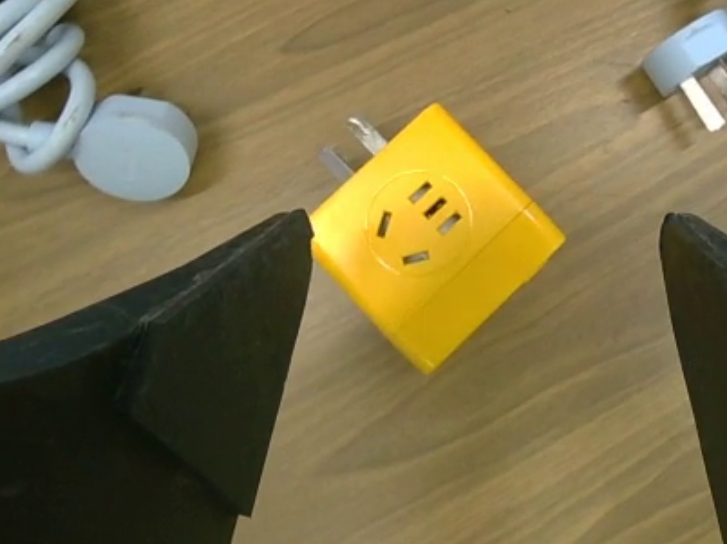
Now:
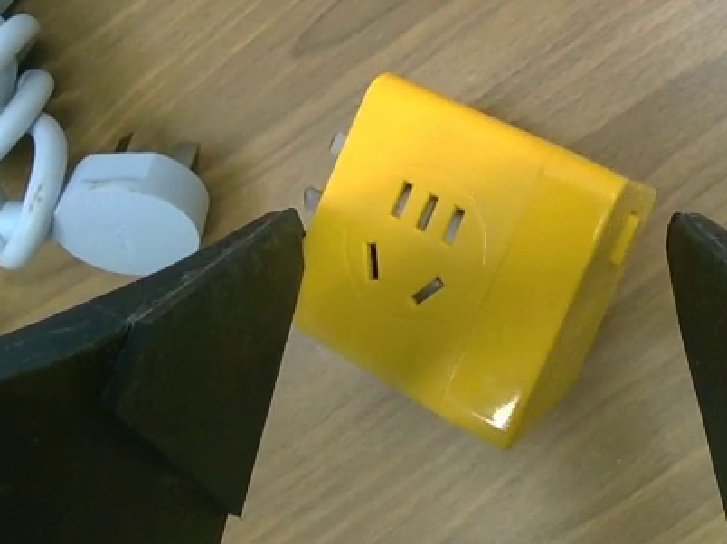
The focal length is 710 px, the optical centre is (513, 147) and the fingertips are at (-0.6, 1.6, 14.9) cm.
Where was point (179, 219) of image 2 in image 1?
[181, 156]
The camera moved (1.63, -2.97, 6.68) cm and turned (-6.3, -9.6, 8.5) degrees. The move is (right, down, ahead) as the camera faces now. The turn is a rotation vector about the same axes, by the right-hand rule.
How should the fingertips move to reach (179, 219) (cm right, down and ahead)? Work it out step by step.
Same point in image 1: (181, 156)
Lens distortion: small
Without the rotation = (181, 156) rotated by (6.3, 9.6, -8.5) degrees = (315, 117)
Parallax in x = 315 - 179 = 136 px
Pixels from centre = 315 - 513 = -198 px
Depth = (focal length · move right - pixels from centre · move ahead) / parallax = (710 · 1.63 - (-198) · 6.68) / 136 = (1157.3 - (-1322.64)) / 136 = 2479.94 / 136 = 18.2 cm
Right of the camera = (x - centre x) · depth / focal length = (179 - 513) · 18.2 / 710 = -8.6 cm
Down from the camera = (y - centre y) · depth / focal length = (219 - 147) · 18.2 / 710 = 1.8 cm
From the fingertips = (right, down, depth) - fingertips = (-8.6, 1.8, 18.2) - (-0.6, 1.6, 14.9) = (-8.0, 0.2, 3.3) cm
Between the fingers? no
